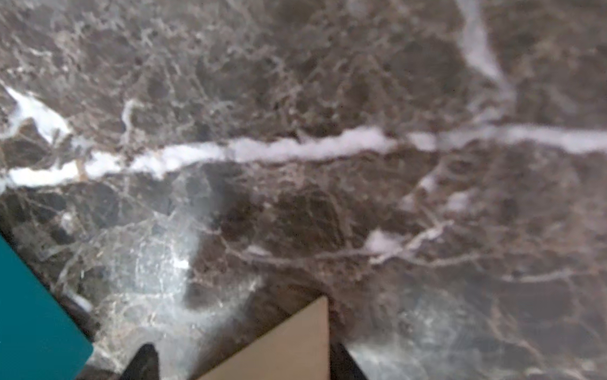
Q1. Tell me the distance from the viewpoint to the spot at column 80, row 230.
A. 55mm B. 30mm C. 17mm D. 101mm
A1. D

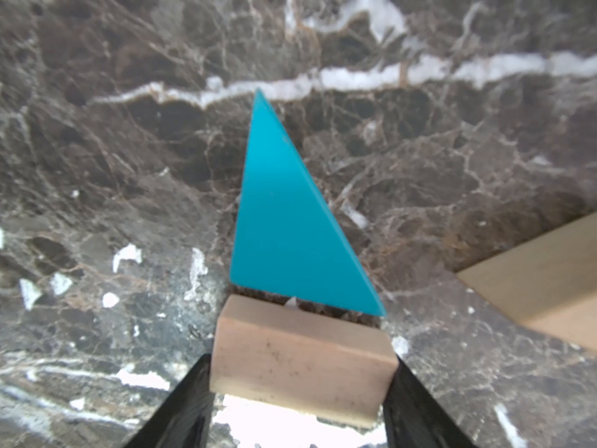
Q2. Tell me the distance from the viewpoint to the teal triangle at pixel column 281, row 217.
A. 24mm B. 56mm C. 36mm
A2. B

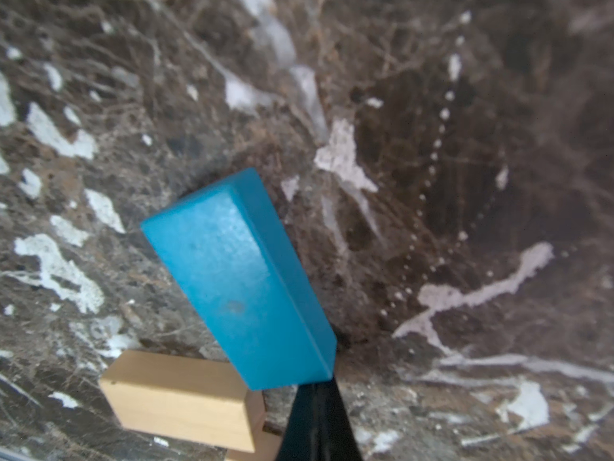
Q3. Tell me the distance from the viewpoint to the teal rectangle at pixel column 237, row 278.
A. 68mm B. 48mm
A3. A

